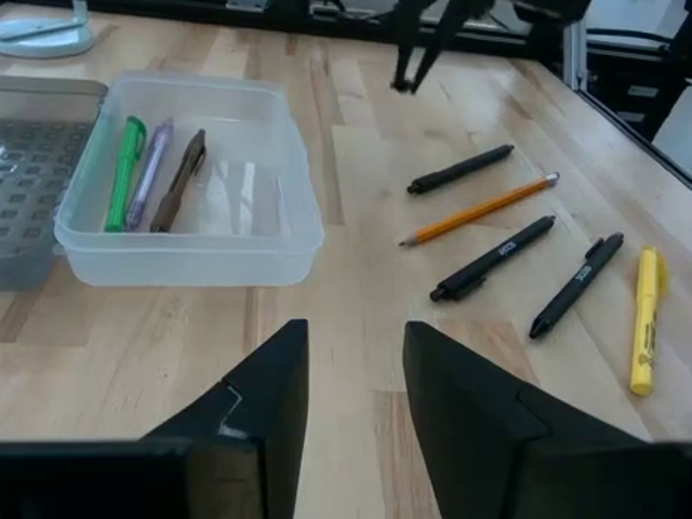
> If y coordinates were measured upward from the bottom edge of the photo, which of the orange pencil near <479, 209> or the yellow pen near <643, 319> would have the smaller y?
the yellow pen
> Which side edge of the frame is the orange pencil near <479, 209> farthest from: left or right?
left
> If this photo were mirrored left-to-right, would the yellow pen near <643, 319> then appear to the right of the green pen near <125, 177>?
no
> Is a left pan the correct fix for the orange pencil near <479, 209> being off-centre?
no
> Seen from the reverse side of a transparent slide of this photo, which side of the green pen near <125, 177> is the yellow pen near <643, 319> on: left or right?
left
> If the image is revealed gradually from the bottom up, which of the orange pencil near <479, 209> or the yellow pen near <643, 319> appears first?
the yellow pen
